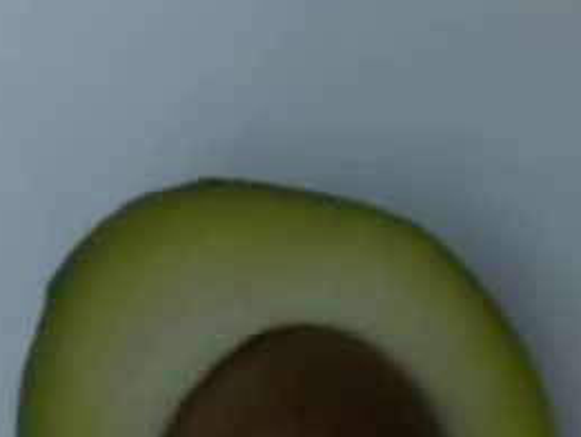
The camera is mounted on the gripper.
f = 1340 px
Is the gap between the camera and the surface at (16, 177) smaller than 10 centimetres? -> no
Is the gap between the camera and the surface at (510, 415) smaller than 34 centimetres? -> yes
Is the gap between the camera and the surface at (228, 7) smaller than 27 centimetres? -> yes
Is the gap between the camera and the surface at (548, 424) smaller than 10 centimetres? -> no
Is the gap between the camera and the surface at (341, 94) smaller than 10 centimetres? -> no
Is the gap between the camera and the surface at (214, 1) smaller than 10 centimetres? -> no
